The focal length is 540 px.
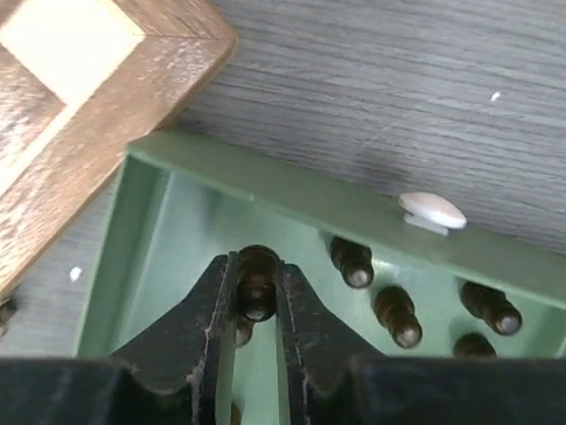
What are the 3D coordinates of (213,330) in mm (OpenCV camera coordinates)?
(-12, 21, 95)

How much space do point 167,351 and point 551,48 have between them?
177 millimetres

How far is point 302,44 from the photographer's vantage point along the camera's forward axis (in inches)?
7.44

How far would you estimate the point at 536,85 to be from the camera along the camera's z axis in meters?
0.195

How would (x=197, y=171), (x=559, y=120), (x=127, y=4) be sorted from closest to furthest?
(x=197, y=171), (x=127, y=4), (x=559, y=120)

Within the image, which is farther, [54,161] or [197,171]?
[54,161]

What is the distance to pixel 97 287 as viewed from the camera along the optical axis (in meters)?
0.153

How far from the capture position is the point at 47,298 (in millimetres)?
210

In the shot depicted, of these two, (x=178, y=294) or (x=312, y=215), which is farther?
(x=178, y=294)

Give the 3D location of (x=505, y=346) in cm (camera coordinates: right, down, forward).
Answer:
(9.0, 5.5, 22.0)

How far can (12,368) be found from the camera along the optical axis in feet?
0.110

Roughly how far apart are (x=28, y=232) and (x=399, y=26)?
14.7 cm

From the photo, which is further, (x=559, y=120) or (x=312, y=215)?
(x=559, y=120)

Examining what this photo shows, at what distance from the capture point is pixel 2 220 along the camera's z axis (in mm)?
177

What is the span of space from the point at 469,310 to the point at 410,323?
0.034 meters

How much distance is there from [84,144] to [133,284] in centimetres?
6.3

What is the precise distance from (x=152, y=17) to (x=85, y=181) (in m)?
0.057

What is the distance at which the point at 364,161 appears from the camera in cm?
20.0

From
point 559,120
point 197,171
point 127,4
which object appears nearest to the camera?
point 197,171

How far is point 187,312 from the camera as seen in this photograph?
10.3 cm

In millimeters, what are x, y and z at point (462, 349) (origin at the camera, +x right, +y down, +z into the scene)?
(72, 55, 216)

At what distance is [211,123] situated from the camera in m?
0.195
